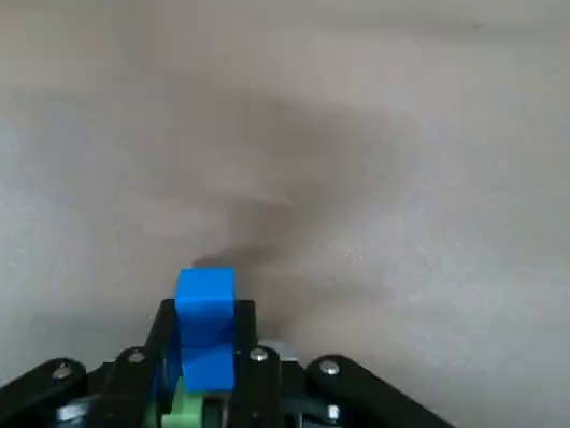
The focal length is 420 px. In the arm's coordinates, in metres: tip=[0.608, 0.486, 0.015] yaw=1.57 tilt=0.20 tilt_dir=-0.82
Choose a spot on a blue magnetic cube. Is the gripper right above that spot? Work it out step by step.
Blue magnetic cube: at (204, 296)
Spot straight below the gripper: (210, 317)
Error right in the image ≈ 0.002 m
Error up in the image ≈ 0.019 m
Image right, in the arm's axes = (cos(yaw), sin(yaw)) = (cos(1.57), sin(1.57)) = (0.001, 1.000)
Image up, in the arm's axes = (-sin(yaw), cos(yaw)) = (-1.000, 0.001)
Move = error right × image right + error up × image up = 0.002 × (0.001, 1.000) + 0.019 × (-1.000, 0.001) = (-0.019, 0.002) m
Target = tip + move = (0.608, 0.486) + (-0.019, 0.002) = (0.589, 0.488) m
Distance to move = √((-0.019)² + 0.002²) = 0.019 m
Lined up (within 0.02 m)? 0.019 < 0.02, so yes
